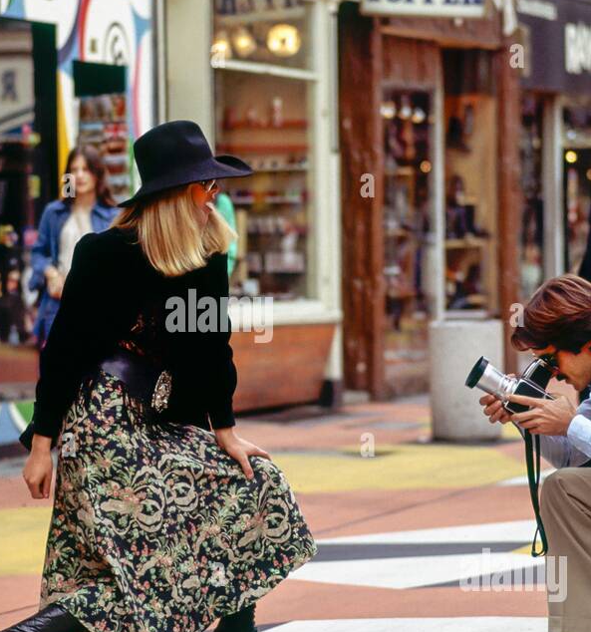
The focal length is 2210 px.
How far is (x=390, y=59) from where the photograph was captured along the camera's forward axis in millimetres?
20158

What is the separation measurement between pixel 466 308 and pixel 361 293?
2.96 meters

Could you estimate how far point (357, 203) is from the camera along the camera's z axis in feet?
64.6

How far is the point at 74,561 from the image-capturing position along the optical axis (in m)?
6.51

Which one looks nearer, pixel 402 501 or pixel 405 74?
pixel 402 501

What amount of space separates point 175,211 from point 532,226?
19.0 meters

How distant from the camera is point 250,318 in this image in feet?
57.6

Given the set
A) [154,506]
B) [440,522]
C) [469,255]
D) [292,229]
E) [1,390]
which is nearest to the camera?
[154,506]

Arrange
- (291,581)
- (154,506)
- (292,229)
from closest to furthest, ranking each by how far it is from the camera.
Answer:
(154,506) < (291,581) < (292,229)

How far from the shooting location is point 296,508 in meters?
6.74

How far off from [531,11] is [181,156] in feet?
58.9

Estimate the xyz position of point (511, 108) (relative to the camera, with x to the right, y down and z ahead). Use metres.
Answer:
(1.99, -1.91, 20.47)

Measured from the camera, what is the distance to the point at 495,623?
8.03 meters

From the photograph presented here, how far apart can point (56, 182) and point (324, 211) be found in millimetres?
4179

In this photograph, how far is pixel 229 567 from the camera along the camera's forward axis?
21.8 ft

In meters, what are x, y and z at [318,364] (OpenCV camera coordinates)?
(0.19, 0.41, 18.64)

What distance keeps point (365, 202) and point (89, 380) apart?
1326cm

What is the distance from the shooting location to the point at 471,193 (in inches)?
886

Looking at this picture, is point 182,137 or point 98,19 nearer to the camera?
point 182,137

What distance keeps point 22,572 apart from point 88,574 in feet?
10.7

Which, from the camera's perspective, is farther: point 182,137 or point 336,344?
point 336,344

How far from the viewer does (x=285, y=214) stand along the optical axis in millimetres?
18765

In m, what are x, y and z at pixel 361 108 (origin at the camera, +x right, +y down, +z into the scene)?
(0.58, -1.83, 19.56)
